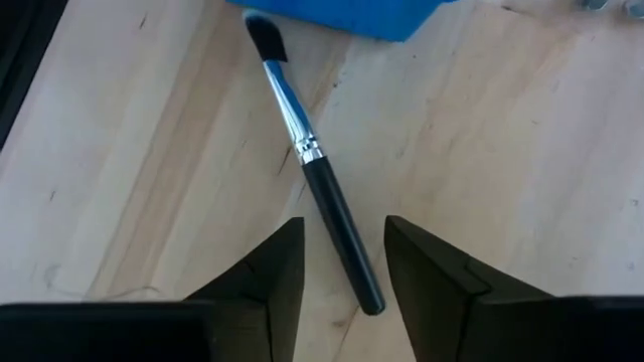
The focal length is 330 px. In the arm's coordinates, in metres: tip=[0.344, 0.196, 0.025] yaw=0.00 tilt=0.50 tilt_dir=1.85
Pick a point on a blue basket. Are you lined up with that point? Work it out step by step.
Blue basket: at (342, 15)
Going straight down, the gripper lands at: (353, 234)
Error right in the picture ≈ -0.003 m
Error up in the picture ≈ 0.089 m
Picture right, in the arm's axes = (cos(yaw), sin(yaw)) = (cos(0.00), sin(0.00)) = (1.000, 0.000)
Picture up, in the arm's axes = (-sin(yaw), cos(yaw)) = (0.000, 1.000)
Move = error right × picture right + error up × picture up = -0.003 × (1.000, 0.000) + 0.089 × (0.000, 1.000) = (-0.003, 0.089) m
Goal = tip + move = (0.344, 0.196) + (-0.003, 0.089) = (0.341, 0.285) m
Length of the move = √((-0.003)² + 0.089²) = 0.089 m
Lined up (within 0.02 m)? 0.089 ≥ 0.02, so no
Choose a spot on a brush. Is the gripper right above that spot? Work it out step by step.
Brush: at (313, 160)
Going straight down, the gripper lands at: (353, 234)
Error right in the picture ≈ -0.016 m
Error up in the picture ≈ 0.031 m
Picture right, in the arm's axes = (cos(yaw), sin(yaw)) = (cos(0.00), sin(0.00)) = (1.000, 0.000)
Picture up, in the arm's axes = (-sin(yaw), cos(yaw)) = (0.000, 1.000)
Move = error right × picture right + error up × picture up = -0.016 × (1.000, 0.000) + 0.031 × (0.000, 1.000) = (-0.016, 0.031) m
Goal = tip + move = (0.344, 0.196) + (-0.016, 0.031) = (0.328, 0.227) m
Length of the move = √((-0.016)² + 0.031²) = 0.035 m
Lined up (within 0.02 m)? 0.035 ≥ 0.02, so no
